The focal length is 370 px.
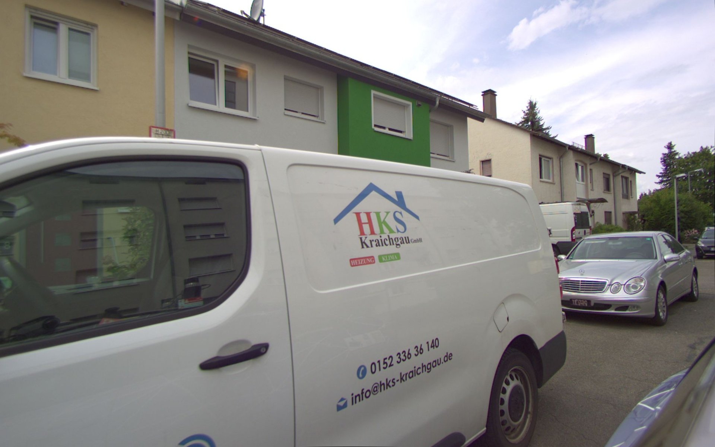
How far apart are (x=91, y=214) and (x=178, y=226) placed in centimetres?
26

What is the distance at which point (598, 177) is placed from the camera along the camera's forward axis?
25.7m

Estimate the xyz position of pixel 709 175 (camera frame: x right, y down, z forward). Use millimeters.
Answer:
(44642, -5301, 46248)

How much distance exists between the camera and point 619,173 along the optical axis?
92.8ft

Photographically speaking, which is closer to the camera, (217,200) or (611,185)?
(217,200)

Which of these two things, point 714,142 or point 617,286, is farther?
point 714,142

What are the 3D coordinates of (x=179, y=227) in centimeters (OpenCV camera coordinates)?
(-58, 3, 124)

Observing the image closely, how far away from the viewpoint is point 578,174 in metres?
21.4

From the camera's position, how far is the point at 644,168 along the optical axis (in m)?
31.5

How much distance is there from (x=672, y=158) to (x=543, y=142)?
153 ft

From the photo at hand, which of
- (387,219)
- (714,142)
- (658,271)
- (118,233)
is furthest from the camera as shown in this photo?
(714,142)

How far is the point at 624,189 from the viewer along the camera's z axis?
28.1 m

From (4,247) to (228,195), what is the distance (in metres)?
0.68

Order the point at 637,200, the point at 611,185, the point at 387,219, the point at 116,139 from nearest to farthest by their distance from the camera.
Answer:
the point at 116,139 → the point at 387,219 → the point at 611,185 → the point at 637,200

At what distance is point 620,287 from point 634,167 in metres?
33.0

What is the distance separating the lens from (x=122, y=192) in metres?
1.16

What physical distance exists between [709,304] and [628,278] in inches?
112

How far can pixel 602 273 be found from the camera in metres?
5.84

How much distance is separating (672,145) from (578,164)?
45223mm

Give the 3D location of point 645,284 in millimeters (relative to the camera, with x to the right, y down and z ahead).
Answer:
(4374, 939, 5513)

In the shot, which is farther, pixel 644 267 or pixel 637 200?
pixel 637 200

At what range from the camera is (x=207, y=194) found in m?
1.39

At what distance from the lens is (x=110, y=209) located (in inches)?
45.4
